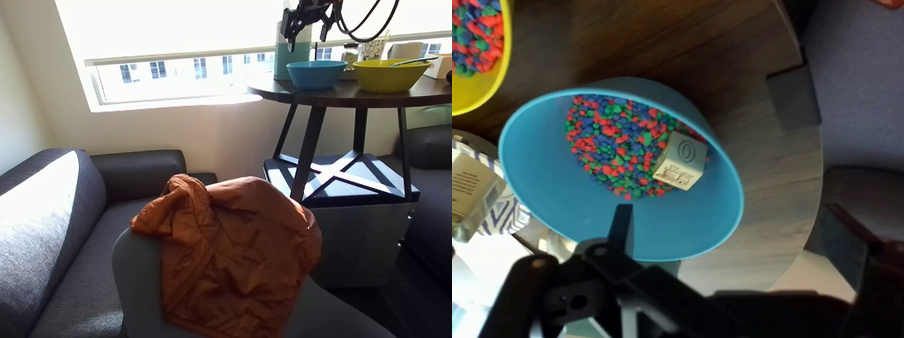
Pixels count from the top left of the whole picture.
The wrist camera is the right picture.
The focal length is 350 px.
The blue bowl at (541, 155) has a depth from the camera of 0.270 m.
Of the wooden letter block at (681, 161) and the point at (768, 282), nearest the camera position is the wooden letter block at (681, 161).
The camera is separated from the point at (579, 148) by 0.292 m.
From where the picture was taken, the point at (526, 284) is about 0.094 m away.
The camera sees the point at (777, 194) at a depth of 0.315 m.
